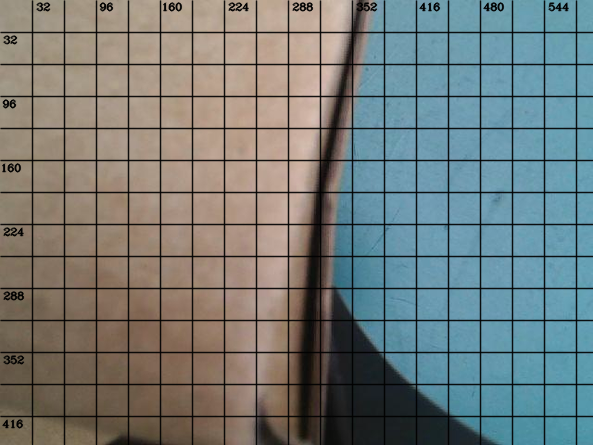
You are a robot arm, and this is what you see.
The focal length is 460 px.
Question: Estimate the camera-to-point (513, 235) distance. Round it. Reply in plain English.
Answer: 11 inches.

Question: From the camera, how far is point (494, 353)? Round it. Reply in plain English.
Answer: I'd estimate 11 inches.

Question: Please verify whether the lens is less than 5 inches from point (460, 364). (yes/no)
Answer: no

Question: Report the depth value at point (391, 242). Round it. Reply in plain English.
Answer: Around 12 inches.

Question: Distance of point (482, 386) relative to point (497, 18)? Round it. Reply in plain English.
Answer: Approximately 9 inches.

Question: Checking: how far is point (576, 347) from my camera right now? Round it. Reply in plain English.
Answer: About 11 inches.

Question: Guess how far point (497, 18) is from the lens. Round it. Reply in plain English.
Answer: That's 12 inches.

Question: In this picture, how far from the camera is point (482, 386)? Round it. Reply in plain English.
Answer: Approximately 11 inches.

